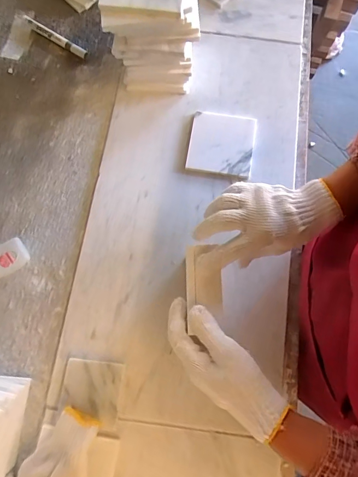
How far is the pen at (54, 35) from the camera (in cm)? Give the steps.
Opposite edges: (21, 16), (86, 56)
Physical size across the view: about 13.4 cm
Size in the image = sqrt((86 - 21)^2 + (56 - 16)^2) = 76 px
Focal length: about 360 px
Distance = focal length * physical size / size in the image = 360 * 13.4 / 76 = 63.5 cm
